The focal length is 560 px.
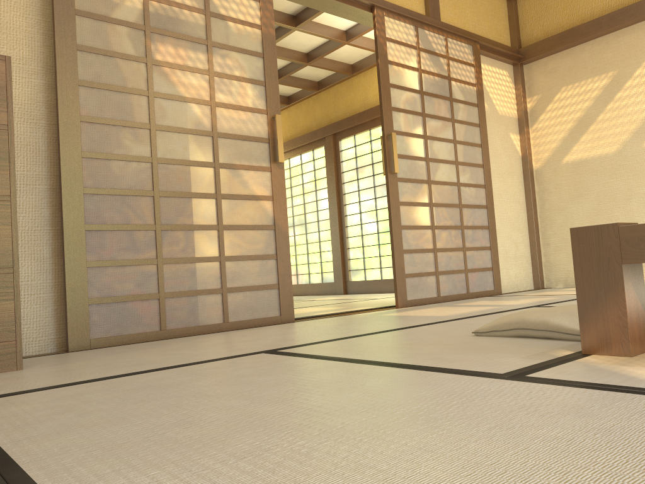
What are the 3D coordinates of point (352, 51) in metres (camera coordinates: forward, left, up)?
(6.98, -0.37, 2.37)

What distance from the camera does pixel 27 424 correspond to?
1171 mm

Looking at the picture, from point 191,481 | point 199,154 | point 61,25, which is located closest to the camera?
point 191,481

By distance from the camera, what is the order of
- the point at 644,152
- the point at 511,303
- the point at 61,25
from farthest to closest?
the point at 644,152, the point at 511,303, the point at 61,25

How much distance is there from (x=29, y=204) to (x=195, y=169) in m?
0.86

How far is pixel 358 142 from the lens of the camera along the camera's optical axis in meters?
7.45

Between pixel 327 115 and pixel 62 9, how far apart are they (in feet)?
17.6

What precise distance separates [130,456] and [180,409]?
1.03 ft

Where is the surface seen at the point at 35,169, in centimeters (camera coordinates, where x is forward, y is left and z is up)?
(270, 139, 35)

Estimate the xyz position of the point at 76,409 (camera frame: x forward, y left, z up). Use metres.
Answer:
(1.29, 0.57, -0.39)

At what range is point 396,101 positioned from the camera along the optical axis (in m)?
4.26

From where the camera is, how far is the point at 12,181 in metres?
2.10

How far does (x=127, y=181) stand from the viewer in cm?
288

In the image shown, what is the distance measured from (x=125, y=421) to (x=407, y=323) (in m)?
1.86

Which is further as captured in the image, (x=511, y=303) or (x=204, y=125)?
(x=511, y=303)

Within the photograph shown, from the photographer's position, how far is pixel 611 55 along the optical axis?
493cm

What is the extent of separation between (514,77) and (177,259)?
4.08 metres

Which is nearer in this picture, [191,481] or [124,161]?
[191,481]

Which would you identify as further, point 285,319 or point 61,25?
point 285,319

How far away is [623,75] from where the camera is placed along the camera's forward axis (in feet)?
15.9

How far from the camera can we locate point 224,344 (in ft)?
8.01

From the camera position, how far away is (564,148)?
208 inches

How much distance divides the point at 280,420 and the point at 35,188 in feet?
7.15
